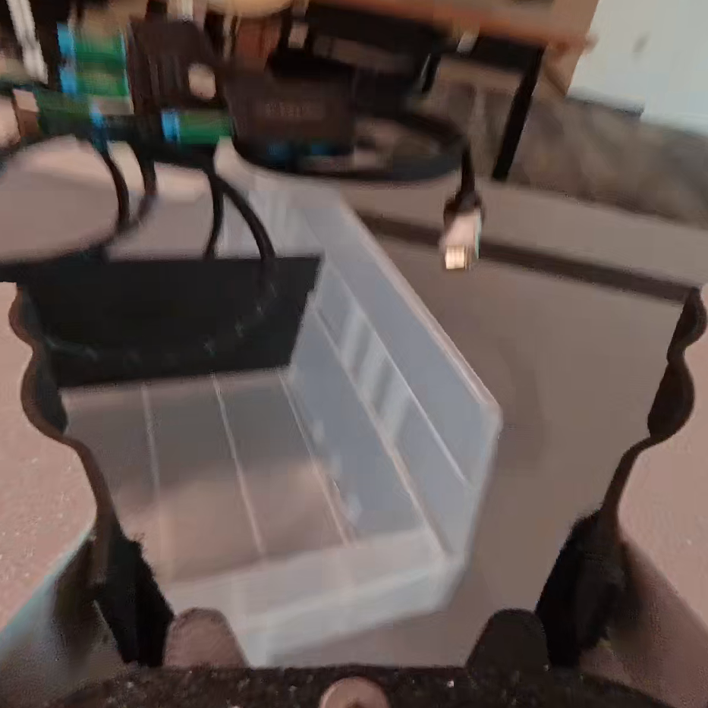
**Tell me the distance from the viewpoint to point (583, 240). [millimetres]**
The camera is 556 mm from point (583, 240).

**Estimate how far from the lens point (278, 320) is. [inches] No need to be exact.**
It's roughly 12 in from the lens.

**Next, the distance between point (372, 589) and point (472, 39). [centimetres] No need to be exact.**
About 168 cm.

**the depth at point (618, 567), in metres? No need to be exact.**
It's about 0.07 m away.

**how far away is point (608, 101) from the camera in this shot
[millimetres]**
Somewhere near 4257 mm.

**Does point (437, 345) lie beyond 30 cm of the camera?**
Nope.

